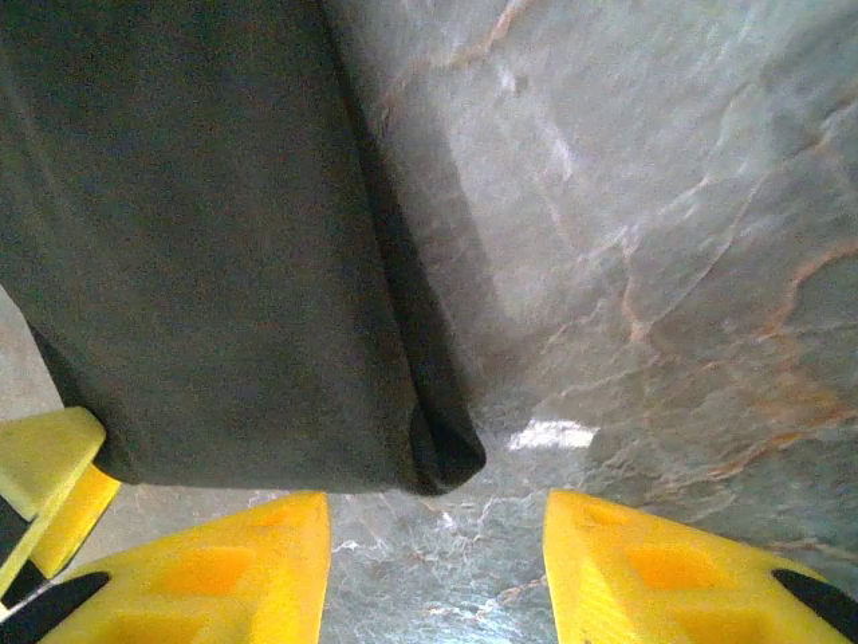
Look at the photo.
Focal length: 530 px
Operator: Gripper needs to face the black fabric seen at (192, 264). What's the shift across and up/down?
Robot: About 6.0 cm to the left and 2.8 cm up.
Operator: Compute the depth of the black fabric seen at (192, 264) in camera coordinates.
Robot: Looks like 12.9 cm.
